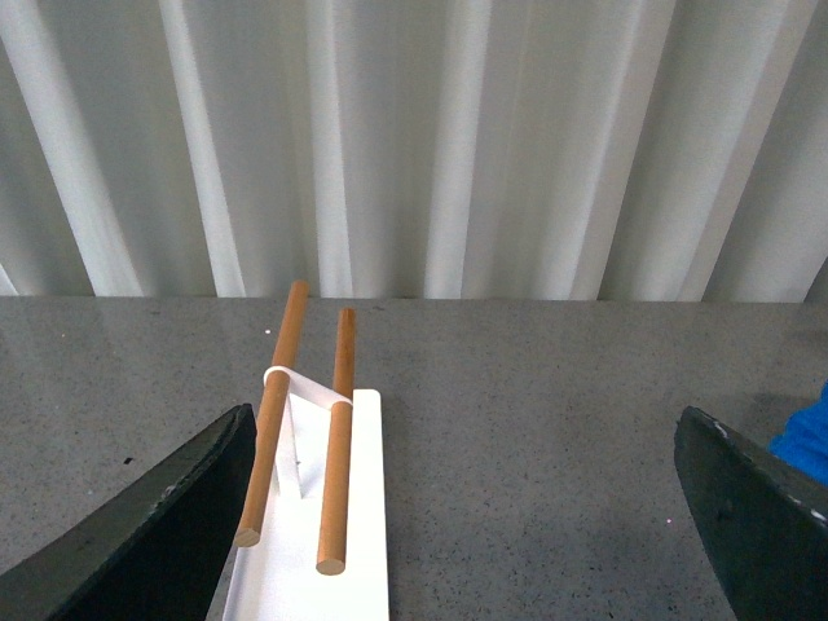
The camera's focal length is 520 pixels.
Should you shift left or right to be lined up with the blue towel located at (800, 446)? right
How far away along the pointing direction is the blue towel located at (800, 446) from the gripper fingertips (meters)? 0.190 m
Check the wrist cam and decide if the hand goes up or down to aim at the blue towel located at (800, 446). down
